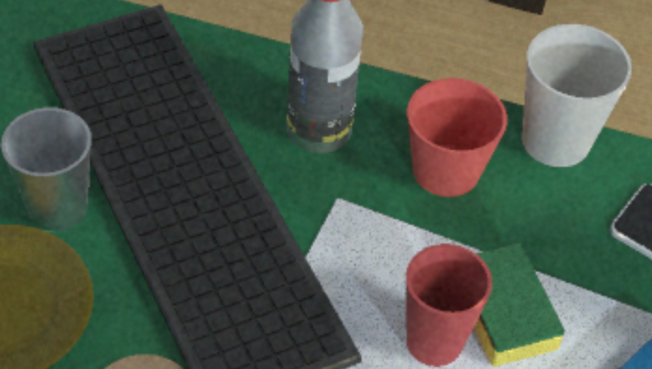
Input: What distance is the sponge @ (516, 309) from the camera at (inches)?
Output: 43.1
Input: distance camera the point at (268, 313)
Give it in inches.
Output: 43.2
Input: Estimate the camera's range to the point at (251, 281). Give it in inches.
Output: 43.8
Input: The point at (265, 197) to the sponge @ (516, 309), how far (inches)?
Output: 9.4
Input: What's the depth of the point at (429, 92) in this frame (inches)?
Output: 46.7
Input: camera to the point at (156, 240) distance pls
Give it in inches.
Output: 44.6
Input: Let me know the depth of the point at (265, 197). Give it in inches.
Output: 46.1
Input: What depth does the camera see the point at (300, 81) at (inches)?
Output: 45.7
